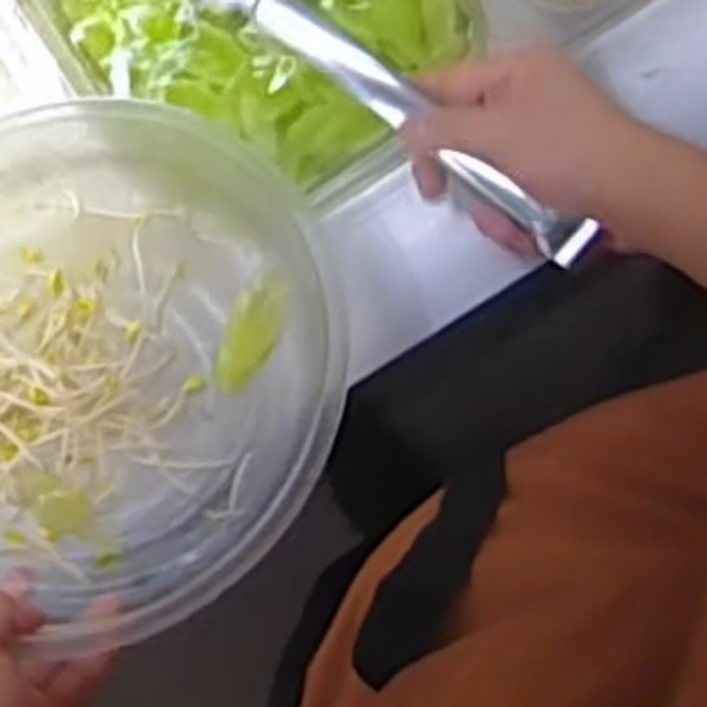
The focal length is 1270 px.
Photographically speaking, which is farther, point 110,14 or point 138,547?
point 110,14

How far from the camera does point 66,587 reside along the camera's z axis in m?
0.689

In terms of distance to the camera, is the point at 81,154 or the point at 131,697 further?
the point at 131,697

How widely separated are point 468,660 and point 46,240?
1.302 feet

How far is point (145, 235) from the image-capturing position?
2.379ft

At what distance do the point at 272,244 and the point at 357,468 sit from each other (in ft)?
2.824

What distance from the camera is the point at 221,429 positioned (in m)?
0.701

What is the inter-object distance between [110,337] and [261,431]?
0.100 meters

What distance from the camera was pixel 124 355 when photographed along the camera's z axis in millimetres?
704

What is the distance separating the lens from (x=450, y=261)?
93.8 cm

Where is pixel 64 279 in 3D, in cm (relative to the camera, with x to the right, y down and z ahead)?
(-16.3, -4.2, 71.5)

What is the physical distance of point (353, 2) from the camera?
826 millimetres

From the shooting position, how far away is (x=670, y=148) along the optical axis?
0.569 meters

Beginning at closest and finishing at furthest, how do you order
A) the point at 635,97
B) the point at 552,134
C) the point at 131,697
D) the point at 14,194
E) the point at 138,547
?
the point at 552,134 < the point at 138,547 < the point at 14,194 < the point at 635,97 < the point at 131,697

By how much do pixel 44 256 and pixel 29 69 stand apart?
18.0 cm

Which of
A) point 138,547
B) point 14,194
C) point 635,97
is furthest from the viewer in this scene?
point 635,97

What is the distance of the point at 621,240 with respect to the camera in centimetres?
59.8

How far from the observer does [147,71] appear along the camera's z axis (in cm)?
85.6

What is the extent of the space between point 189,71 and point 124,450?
0.984ft

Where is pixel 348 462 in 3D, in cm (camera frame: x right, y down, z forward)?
(-0.7, 13.2, 154.4)

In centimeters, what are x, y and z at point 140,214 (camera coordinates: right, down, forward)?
(-12.5, -8.2, 74.3)

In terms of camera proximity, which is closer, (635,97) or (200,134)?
(200,134)

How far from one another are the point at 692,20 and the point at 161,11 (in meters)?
0.341
